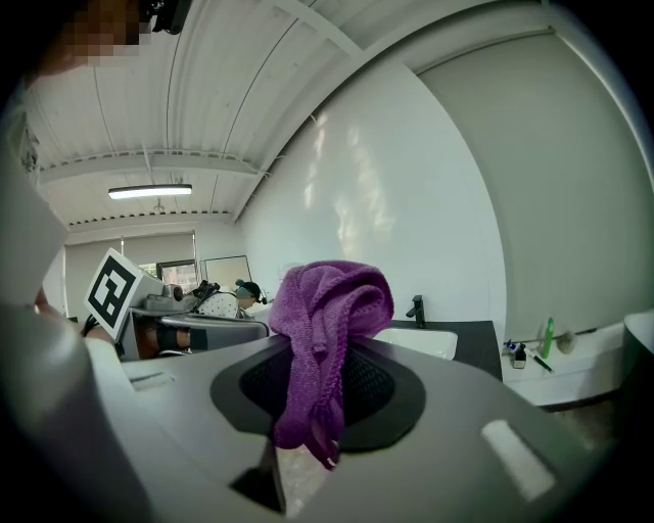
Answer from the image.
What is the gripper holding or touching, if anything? A purple cloth
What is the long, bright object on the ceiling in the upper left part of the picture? A ceiling light
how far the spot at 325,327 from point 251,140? Roughly 2.40 meters.
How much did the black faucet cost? Can't tell from the photo
